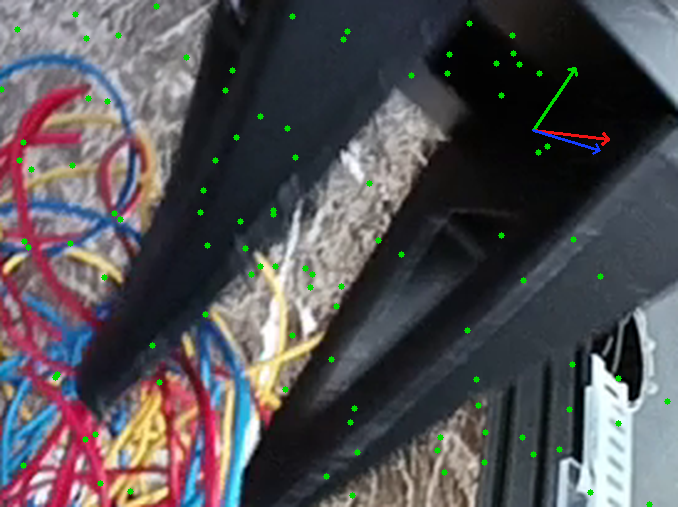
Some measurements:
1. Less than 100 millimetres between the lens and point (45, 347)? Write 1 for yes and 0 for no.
0
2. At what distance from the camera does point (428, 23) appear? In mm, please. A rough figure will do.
About 94 millimetres
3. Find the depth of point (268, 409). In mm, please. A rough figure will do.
About 251 millimetres
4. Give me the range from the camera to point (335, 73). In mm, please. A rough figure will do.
About 94 millimetres
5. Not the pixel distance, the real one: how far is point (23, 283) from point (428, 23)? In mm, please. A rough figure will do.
About 145 millimetres
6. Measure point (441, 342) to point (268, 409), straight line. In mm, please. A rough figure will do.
About 147 millimetres
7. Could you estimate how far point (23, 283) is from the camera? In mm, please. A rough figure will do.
About 203 millimetres
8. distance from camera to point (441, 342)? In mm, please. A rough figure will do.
About 112 millimetres
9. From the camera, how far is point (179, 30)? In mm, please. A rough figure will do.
About 284 millimetres
